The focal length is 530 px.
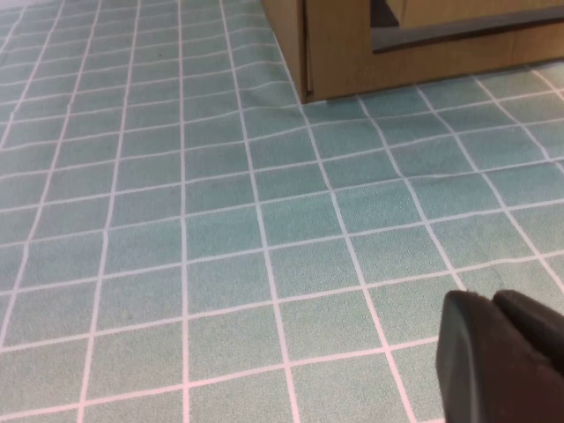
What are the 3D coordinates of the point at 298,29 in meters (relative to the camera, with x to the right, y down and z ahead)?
(0.016, -0.140, 0.395)

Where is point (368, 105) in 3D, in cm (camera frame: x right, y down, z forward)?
(7.2, -8.8, 41.5)

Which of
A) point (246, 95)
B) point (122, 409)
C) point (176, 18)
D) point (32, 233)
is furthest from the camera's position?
point (176, 18)

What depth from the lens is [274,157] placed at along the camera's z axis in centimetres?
37.4

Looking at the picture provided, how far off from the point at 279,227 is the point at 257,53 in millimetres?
244

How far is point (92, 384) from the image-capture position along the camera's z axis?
250 mm

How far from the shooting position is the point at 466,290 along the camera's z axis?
0.893 feet

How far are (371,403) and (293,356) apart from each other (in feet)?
0.136

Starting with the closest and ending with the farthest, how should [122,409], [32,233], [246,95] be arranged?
[122,409] → [32,233] → [246,95]

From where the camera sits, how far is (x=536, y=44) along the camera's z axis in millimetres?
422

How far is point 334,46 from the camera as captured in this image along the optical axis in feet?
1.279

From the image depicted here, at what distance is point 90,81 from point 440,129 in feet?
1.017

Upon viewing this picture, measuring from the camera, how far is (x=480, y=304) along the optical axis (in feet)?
0.354

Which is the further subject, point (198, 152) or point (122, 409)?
point (198, 152)

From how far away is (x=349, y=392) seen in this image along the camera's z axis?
0.236m

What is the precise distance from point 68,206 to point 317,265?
0.173 metres

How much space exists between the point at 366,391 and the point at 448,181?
0.158 metres

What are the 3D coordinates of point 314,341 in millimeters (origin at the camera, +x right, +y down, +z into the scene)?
(18, 59, 257)

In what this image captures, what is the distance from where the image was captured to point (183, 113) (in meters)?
0.430

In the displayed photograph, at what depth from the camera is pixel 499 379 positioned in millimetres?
81

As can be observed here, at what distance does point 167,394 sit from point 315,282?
3.68 inches

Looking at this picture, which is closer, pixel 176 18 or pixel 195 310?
pixel 195 310

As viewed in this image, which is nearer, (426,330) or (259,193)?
(426,330)
